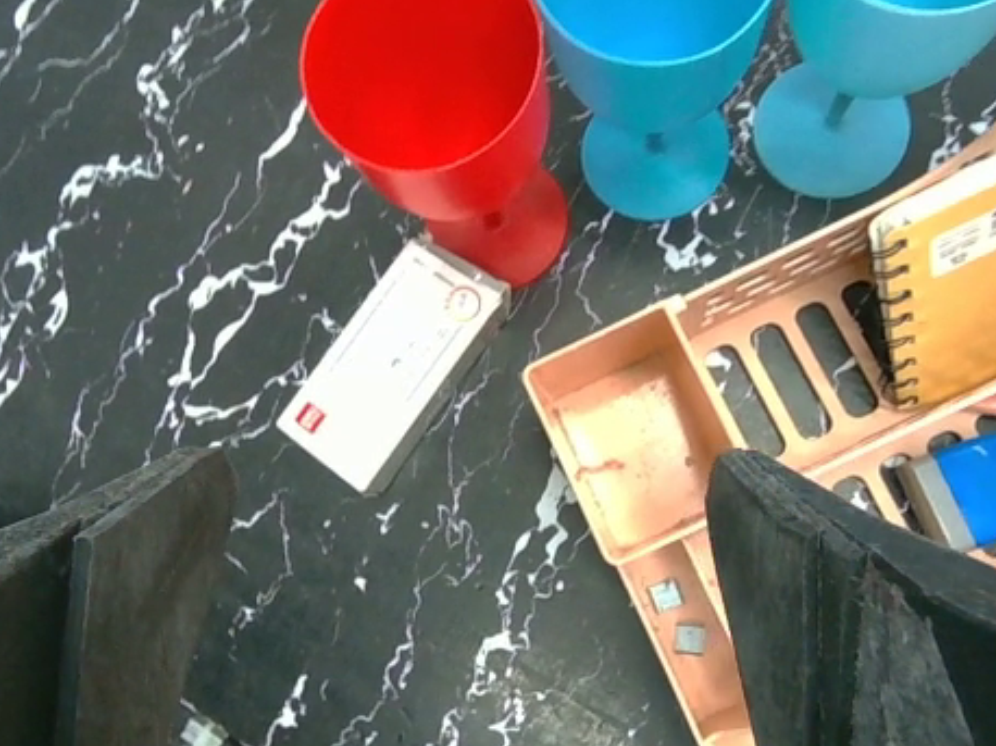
Left or right: which direction should I push the notebook to widen its gap from the photo's centre line?

right

If you stood in front of the camera, facing it, which way, right or left, would you turn your head to look straight at the notebook?

left

